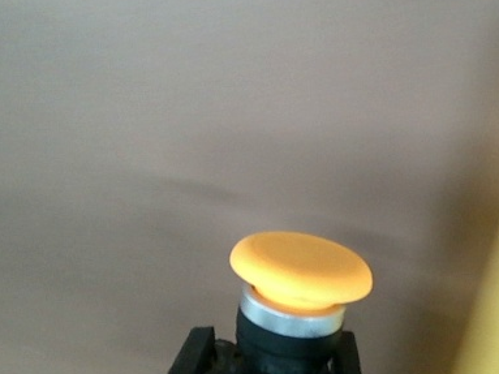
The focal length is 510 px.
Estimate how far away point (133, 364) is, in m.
0.232
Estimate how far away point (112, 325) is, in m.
0.229
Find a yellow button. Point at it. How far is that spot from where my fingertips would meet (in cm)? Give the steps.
Where the fingertips would meet: pixel (274, 358), depth ≈ 16.4 cm
Yellow button: pixel (306, 274), depth ≈ 13.1 cm
Ahead = object depth - fingertip depth = 13.1 - 16.4 = -3.3 cm
Right of the fingertips ≈ 1.0 cm
Down from the fingertips ≈ -3.4 cm
Distance = √(ahead² + right² + down²) = √((-3.3)² + 1.0² + (-3.4)²) = 4.8 cm
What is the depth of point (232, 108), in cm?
20.7
